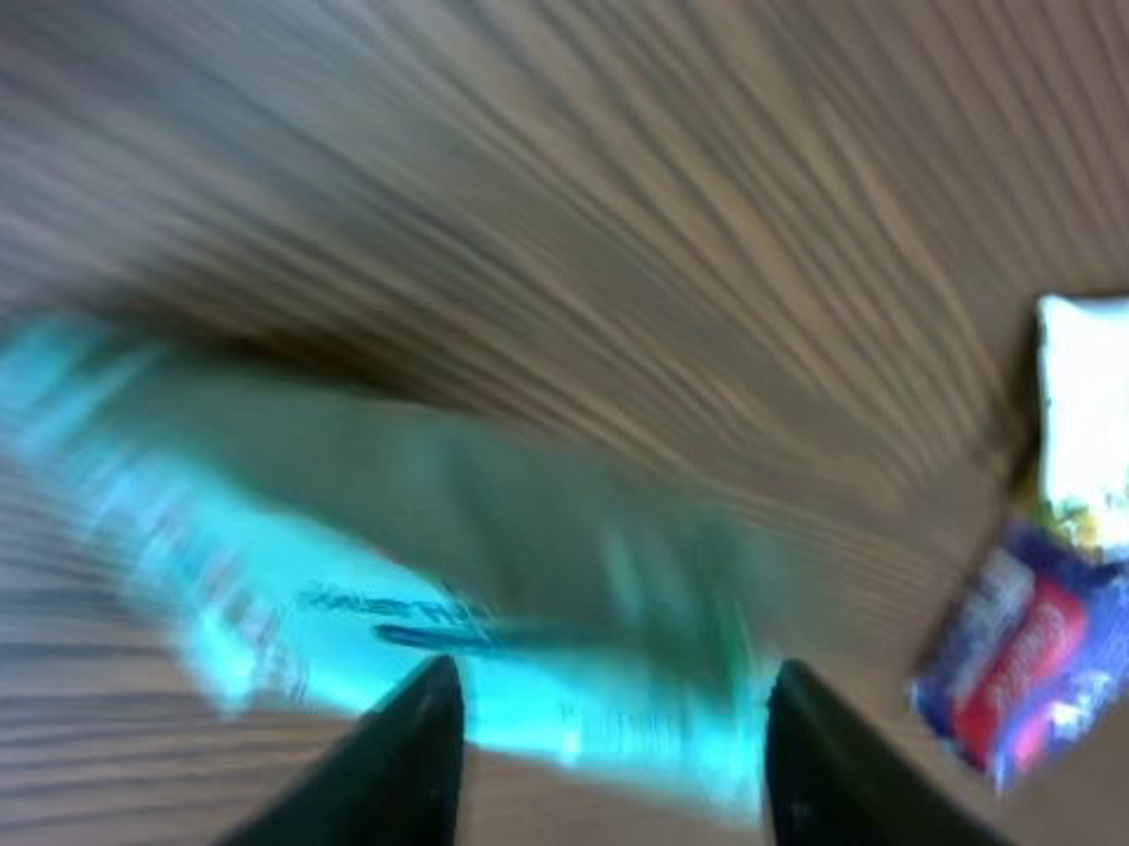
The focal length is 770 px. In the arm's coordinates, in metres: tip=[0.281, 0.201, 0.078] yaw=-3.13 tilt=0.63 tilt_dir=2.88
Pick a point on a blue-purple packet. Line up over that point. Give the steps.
Blue-purple packet: pixel (1059, 621)
Going straight down, the gripper lands at: (382, 414)
Gap right in the picture ~ 0.258 m
Gap up in the picture ~ -0.178 m
Picture right, in the arm's axes = (cos(yaw), sin(yaw)) = (cos(-3.13), sin(-3.13)) = (-1.000, -0.012)
Picture up, in the arm's axes = (-sin(yaw), cos(yaw)) = (0.012, -1.000)
Move = gap right * picture right + gap up * picture up = 0.258 * (-1.000, -0.012) + (-0.178) * (0.012, -1.000) = (-0.260, 0.175) m
Target = tip + move = (0.281, 0.201) + (-0.260, 0.175) = (0.021, 0.376) m
Distance to move = sqrt((-0.260)**2 + 0.175**2) = 0.313 m
Already lined up (within 0.02 m)? 0.313 >= 0.02, so no
